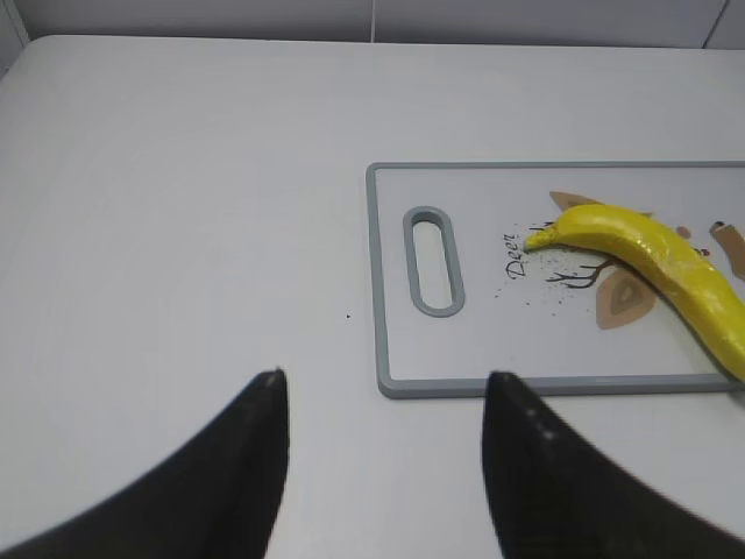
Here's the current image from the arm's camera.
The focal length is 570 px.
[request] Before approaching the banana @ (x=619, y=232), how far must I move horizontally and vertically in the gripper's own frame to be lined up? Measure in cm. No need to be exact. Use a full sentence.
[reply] It's 18 cm right and 6 cm down.
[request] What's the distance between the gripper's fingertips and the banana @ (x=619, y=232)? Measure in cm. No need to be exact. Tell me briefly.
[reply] Distance from the fingertips to the banana @ (x=619, y=232): 36 cm.
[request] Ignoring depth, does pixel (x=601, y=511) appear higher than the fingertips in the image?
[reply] No.
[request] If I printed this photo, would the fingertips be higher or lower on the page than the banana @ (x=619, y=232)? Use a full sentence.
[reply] The fingertips are lower in the photo.
